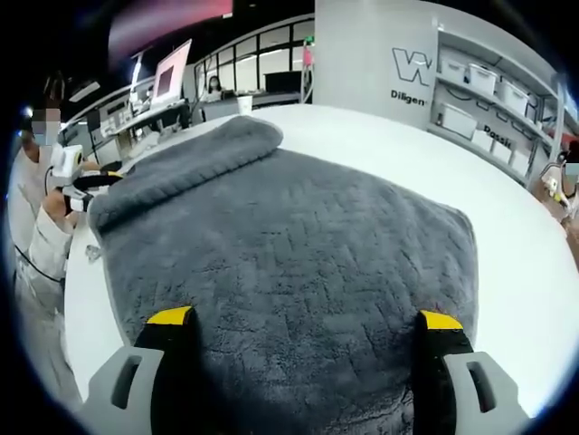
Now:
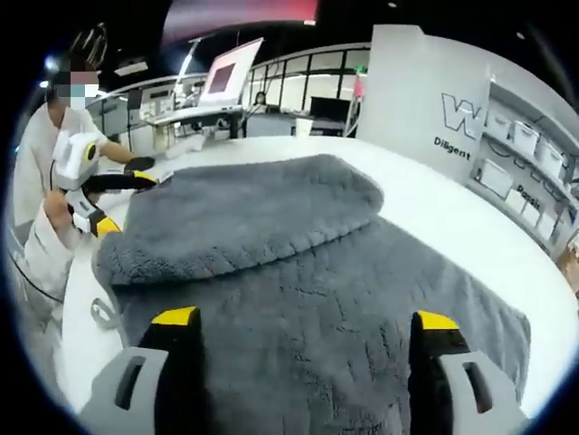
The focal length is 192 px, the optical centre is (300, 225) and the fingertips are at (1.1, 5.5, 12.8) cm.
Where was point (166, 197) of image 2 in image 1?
[132, 179]
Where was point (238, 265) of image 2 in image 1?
[179, 187]
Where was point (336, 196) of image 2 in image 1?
[244, 142]
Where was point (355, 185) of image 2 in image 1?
[258, 130]
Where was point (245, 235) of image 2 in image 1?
[183, 174]
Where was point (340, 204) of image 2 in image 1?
[246, 146]
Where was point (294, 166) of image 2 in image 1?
[217, 131]
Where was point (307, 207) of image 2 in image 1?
[224, 154]
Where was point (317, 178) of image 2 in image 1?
[232, 135]
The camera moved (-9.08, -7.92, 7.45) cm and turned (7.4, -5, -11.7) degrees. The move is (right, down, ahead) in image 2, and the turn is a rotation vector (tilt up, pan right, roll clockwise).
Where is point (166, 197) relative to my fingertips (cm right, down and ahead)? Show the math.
Same point in image 1: (132, 179)
Lens distortion: too large to triangulate
Estimated depth ≈ 24.1 cm
Right of the camera ≈ -20.5 cm
Down from the camera ≈ -4.4 cm
From the fingertips = (right, down, depth) − fingertips = (-20.5, -4.4, 24.1) − (1.1, 5.5, 12.8) = (-21.6, -9.9, 11.3) cm
Would closing now pinch that exact spot? no
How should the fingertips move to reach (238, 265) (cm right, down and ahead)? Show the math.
Same point in image 1: (179, 187)
Lens distortion: too large to triangulate
Estimated depth ≈ 14.5 cm
Right of the camera ≈ -4.9 cm
Down from the camera ≈ 3.1 cm
From the fingertips = (right, down, depth) − fingertips = (-4.9, 3.1, 14.5) − (1.1, 5.5, 12.8) = (-6.0, -2.4, 1.7) cm
Would closing now pinch that exact spot? no
